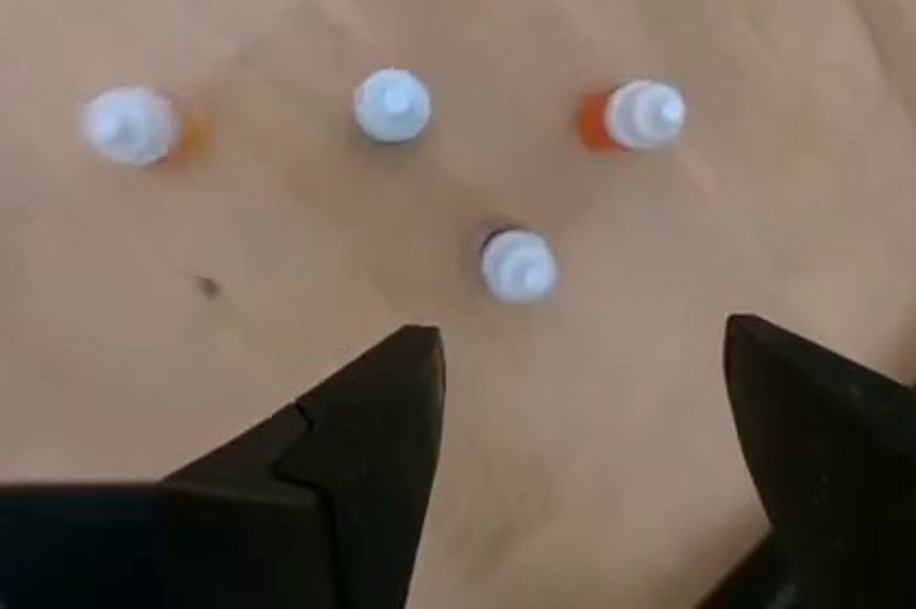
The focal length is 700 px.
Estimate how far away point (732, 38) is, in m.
0.22
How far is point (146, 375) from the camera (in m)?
0.19
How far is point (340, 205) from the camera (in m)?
0.20
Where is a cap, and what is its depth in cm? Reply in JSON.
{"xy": [518, 259], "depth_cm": 17.7}
